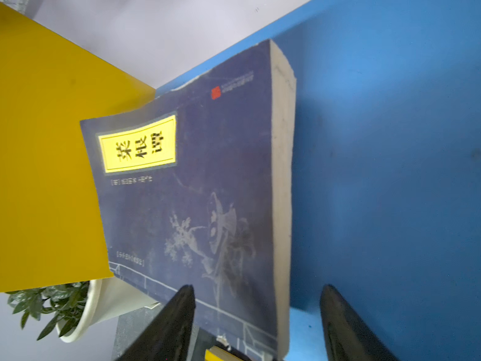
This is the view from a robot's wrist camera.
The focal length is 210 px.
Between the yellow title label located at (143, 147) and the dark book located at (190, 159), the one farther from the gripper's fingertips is the yellow title label.
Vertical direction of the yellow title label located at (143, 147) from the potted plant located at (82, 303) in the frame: up
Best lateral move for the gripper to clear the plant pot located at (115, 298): right.
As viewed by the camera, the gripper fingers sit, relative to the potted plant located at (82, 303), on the right.
